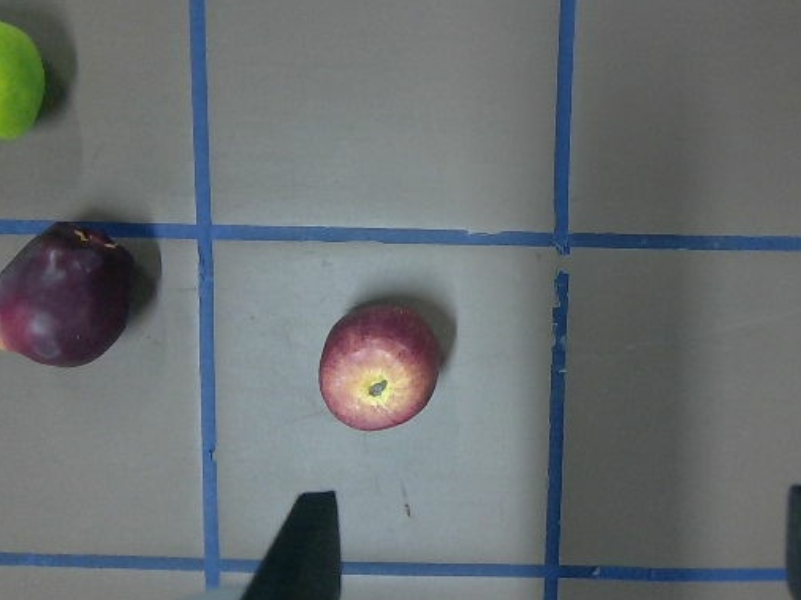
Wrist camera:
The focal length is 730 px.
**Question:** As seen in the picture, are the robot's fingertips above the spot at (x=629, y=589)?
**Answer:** Yes

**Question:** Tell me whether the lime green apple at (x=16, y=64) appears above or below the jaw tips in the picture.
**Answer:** Above

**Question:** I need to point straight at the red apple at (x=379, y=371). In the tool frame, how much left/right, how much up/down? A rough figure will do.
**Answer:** 87 mm left and 52 mm down

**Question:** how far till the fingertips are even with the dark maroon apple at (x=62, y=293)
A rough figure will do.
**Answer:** 266 mm

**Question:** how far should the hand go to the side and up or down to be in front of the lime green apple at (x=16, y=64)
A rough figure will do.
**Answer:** 300 mm left and 130 mm up

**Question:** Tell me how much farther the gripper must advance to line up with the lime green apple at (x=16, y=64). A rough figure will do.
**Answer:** 285 mm

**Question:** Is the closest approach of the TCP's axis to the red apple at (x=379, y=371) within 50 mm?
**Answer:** No

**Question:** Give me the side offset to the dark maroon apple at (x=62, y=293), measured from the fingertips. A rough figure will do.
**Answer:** 270 mm left

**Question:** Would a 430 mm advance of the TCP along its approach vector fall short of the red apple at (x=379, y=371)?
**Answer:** No

